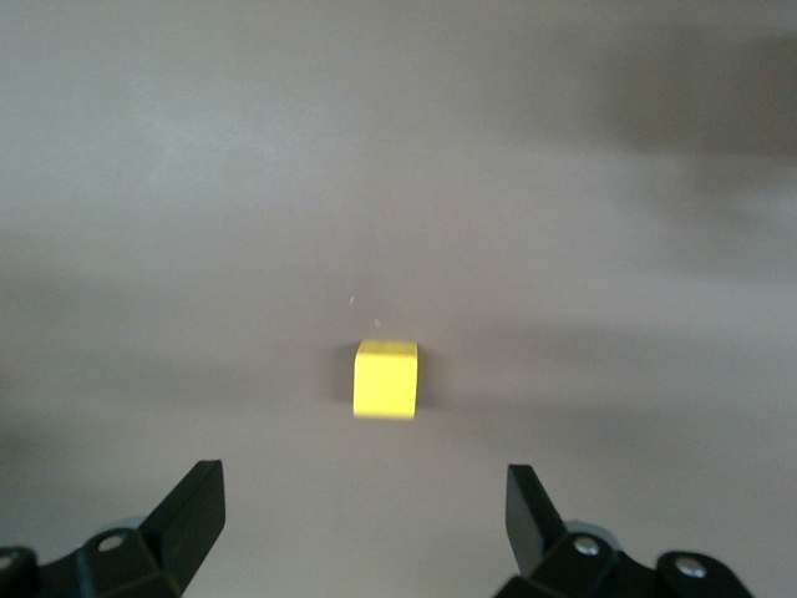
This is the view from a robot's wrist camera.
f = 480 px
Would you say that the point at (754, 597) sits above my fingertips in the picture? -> no
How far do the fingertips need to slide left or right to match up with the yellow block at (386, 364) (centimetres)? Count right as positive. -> +0.1
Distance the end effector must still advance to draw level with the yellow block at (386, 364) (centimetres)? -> 21.3
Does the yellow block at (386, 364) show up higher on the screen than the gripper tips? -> yes
